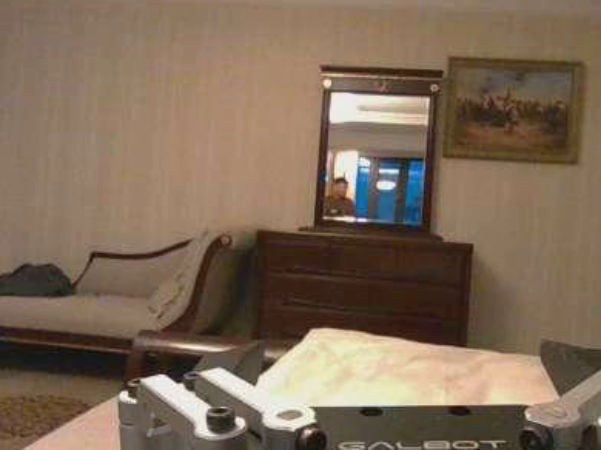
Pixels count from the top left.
further back: pixel [99, 324] or pixel [287, 142]: pixel [287, 142]
pixel [296, 57] z distance from camera (feet): 12
pixel [503, 329] observed depth (feet): 11
